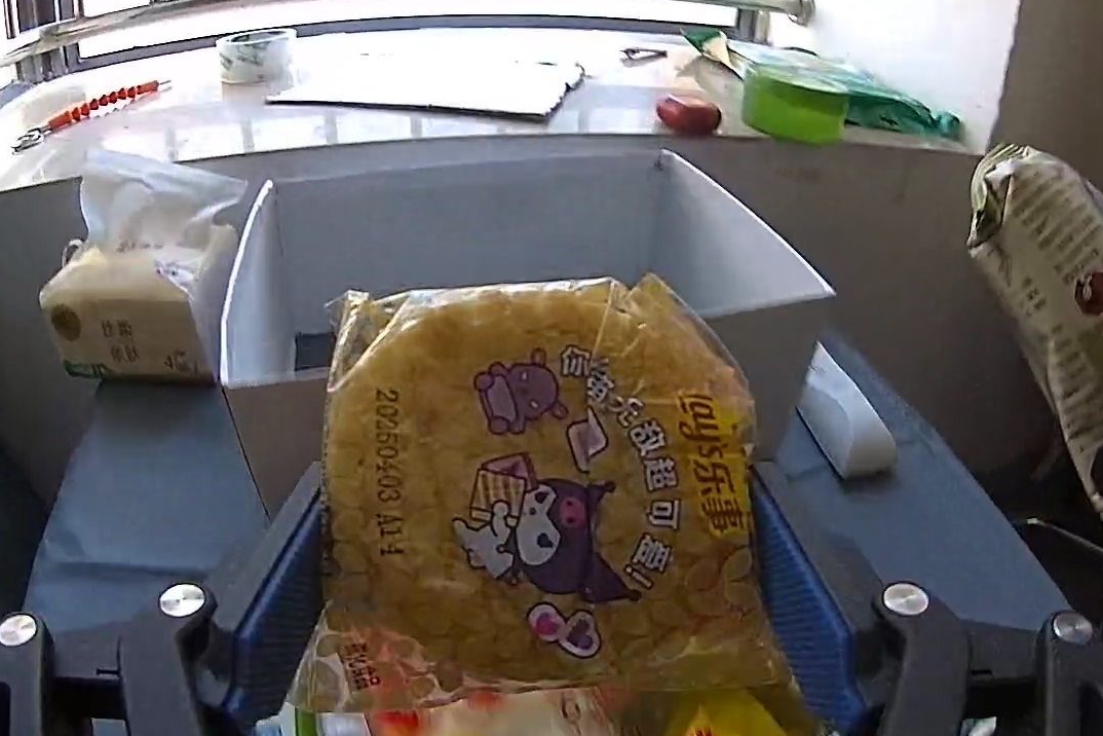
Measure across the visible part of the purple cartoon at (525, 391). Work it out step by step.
True size ≈ 1.3 cm
Opposite edges: (481, 407), (557, 380)
Apparent size = sqrt((557 - 481)^2 + (407 - 380)^2) = 81 px
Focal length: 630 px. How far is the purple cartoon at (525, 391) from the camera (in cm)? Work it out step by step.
Distance from the camera = focal length * true size / apparent size = 630 * 1.3 / 81 = 10.1 cm
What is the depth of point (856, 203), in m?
0.583
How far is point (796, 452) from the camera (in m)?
0.366
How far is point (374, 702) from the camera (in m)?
0.089
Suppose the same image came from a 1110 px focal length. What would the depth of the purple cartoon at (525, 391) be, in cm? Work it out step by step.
Distance from the camera = focal length * true size / apparent size = 1110 * 1.3 / 81 = 17.8 cm
